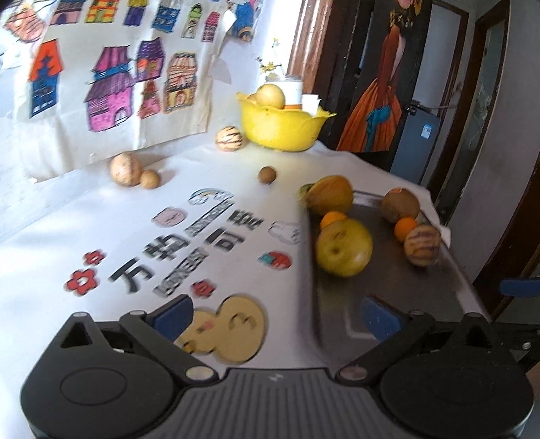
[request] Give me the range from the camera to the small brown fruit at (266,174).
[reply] Approx. 15.1 inches.
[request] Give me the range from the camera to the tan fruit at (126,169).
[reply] Approx. 11.6 inches.
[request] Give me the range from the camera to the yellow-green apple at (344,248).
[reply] Approx. 8.2 inches.
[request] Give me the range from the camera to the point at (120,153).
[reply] Approx. 11.9 inches.
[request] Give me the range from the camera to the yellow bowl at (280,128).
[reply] Approx. 19.0 inches.
